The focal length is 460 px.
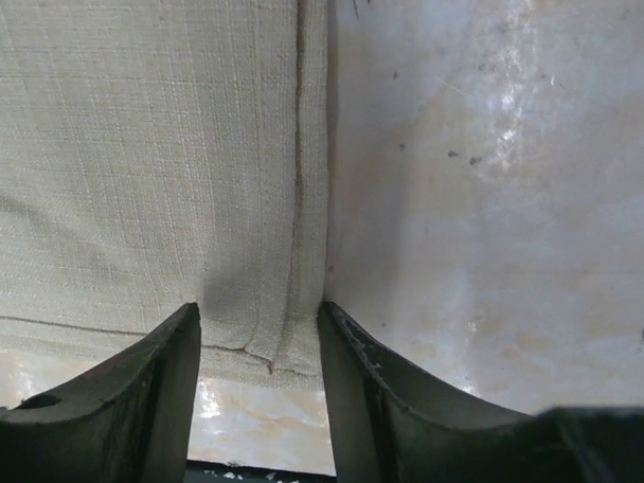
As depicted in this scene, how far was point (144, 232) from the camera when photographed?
143 millimetres

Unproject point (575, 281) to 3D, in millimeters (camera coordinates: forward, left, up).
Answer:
(135, -70, -11)

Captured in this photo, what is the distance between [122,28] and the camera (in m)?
0.112

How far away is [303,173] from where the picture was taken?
0.128m

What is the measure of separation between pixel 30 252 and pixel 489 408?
154 mm

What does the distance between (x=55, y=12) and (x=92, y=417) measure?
0.349ft

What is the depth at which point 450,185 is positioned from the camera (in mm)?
125

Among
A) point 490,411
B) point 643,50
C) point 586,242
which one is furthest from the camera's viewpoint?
point 586,242

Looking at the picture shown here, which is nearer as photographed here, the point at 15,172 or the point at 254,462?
the point at 15,172

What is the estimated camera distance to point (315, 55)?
112mm

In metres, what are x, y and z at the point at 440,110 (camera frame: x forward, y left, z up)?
(0.116, -0.028, 0.032)

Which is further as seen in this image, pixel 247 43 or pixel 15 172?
pixel 15 172

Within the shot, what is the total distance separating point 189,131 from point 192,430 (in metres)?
0.133

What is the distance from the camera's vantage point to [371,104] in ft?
0.382

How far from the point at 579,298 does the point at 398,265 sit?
2.03 inches

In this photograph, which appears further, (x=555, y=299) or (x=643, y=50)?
(x=555, y=299)

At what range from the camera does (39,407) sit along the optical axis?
6.2cm

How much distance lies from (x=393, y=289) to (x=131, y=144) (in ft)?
0.293

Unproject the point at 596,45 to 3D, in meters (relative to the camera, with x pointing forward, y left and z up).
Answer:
(0.106, -0.059, 0.043)

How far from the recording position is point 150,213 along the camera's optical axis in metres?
0.139

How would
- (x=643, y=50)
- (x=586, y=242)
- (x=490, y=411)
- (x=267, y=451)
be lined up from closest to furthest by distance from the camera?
1. (x=490, y=411)
2. (x=643, y=50)
3. (x=586, y=242)
4. (x=267, y=451)

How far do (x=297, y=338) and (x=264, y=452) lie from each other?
0.231 ft

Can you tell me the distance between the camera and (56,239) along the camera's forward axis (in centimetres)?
14.8
